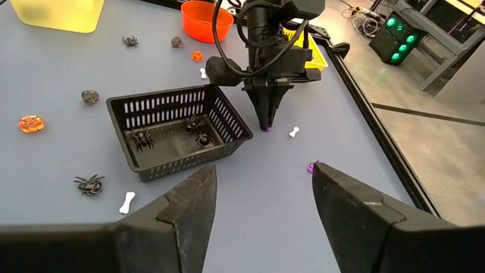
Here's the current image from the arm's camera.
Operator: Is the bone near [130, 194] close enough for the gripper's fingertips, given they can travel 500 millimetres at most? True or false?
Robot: true
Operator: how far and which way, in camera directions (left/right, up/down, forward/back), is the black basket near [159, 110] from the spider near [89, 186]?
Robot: 56 millimetres to the right, then 91 millimetres up, then 69 millimetres forward
